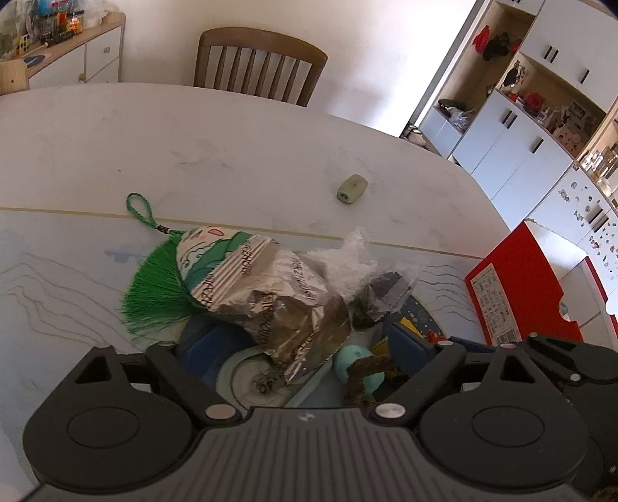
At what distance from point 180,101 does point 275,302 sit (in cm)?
37.6

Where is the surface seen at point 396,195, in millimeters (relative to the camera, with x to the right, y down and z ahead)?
(127, -87, 380)

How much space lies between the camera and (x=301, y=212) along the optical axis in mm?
295

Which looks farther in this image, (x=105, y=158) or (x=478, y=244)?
(x=478, y=244)

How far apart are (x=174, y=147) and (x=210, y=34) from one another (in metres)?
0.740

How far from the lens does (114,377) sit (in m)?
0.067

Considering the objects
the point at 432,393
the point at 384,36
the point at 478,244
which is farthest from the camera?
the point at 384,36

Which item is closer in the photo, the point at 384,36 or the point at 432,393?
the point at 432,393

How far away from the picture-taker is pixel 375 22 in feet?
2.674

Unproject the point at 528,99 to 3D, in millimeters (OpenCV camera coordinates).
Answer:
(1970, -1407, 1675)

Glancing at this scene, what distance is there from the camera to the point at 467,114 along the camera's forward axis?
2.178 m

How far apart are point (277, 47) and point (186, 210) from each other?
0.899m

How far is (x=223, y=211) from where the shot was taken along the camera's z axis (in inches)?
10.34

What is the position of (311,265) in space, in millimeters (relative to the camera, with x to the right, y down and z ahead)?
(6, 6, 249)

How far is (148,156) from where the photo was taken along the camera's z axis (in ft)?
0.903

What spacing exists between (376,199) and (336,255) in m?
0.148

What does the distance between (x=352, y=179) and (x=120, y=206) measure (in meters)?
0.256

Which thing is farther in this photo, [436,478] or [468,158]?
[468,158]

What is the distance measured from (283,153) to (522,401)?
0.356 meters

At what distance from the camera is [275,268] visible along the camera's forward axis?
174 millimetres

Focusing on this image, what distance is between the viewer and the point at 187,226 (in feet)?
0.781

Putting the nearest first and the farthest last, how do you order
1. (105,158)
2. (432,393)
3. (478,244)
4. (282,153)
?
(432,393), (105,158), (282,153), (478,244)

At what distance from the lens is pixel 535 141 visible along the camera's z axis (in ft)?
4.916
